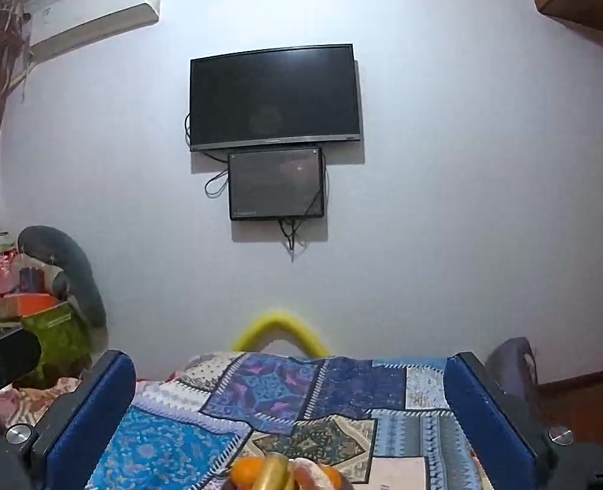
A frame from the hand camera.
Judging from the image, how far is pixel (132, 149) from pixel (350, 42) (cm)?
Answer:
That's roughly 112.8cm.
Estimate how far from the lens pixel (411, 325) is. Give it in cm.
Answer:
Roughly 156.4cm from the viewpoint.
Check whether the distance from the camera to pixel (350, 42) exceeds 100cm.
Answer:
yes
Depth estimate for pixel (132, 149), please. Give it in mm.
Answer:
I'd estimate 1602mm.
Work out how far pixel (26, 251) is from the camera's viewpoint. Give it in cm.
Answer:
Estimated at 152.8cm.
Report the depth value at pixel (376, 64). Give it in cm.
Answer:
Its depth is about 148.1cm.
